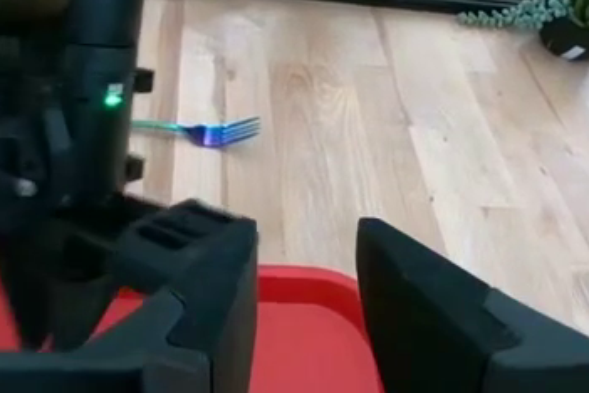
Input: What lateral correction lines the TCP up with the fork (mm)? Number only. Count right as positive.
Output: -49
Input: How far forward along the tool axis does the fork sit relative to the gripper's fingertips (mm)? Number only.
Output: 378
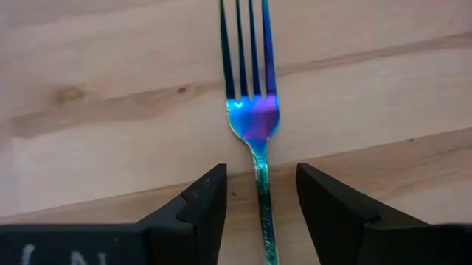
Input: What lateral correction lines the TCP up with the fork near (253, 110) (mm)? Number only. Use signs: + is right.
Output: -3
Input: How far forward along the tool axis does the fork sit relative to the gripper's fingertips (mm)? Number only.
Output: 18
